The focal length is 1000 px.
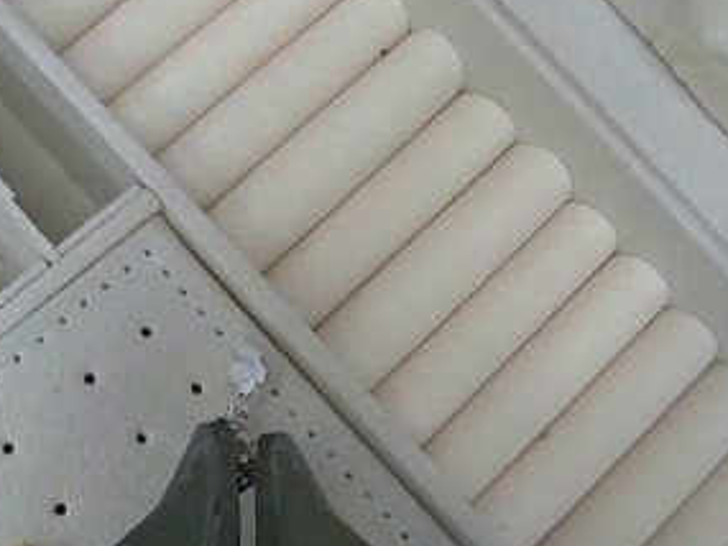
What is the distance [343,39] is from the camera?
0.620ft

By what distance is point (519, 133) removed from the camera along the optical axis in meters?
0.192

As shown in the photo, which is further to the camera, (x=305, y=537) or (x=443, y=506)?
(x=443, y=506)

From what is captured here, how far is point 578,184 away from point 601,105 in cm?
1.5

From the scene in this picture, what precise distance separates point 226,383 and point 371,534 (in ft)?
0.110

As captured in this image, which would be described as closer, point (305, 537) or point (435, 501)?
point (305, 537)

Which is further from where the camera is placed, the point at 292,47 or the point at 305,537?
the point at 292,47

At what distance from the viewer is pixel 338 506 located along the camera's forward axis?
0.160 metres

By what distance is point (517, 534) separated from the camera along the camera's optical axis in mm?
174

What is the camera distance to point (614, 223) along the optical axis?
0.626ft

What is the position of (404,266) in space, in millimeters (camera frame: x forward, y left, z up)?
(181, -7, 1)

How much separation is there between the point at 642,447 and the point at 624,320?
0.076 feet

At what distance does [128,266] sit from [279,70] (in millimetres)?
49

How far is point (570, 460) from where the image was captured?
18.0 centimetres

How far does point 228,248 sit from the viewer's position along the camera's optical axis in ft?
0.538

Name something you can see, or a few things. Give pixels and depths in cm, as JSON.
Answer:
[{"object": "perforated panel", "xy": [67, 463], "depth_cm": 14.8}]

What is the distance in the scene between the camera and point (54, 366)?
151 mm

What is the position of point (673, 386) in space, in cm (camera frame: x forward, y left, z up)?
(18.8, -5.6, -2.1)
